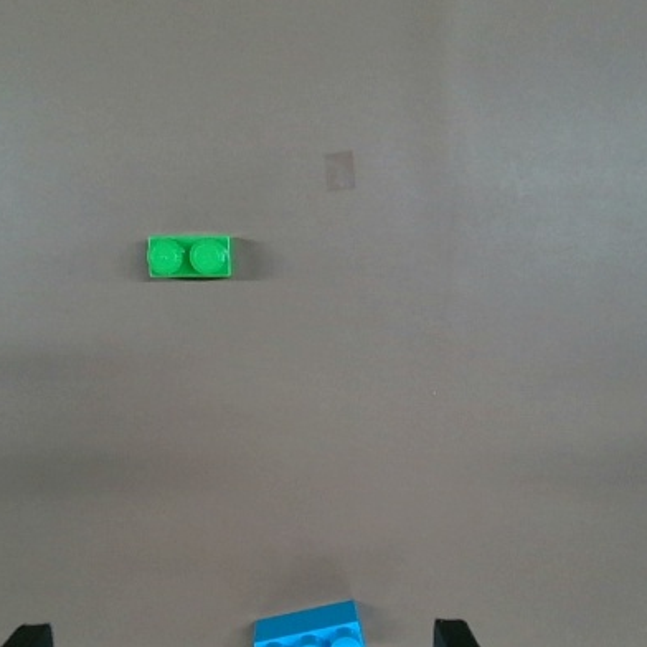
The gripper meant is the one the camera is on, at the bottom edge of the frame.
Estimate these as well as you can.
In gripper coordinates, how is the green brick at [174, 256] offset from the fingertips in centimetres? Leave out the unit. Use signs: + is right and up and forward. -> -7.4, +13.5, +32.2
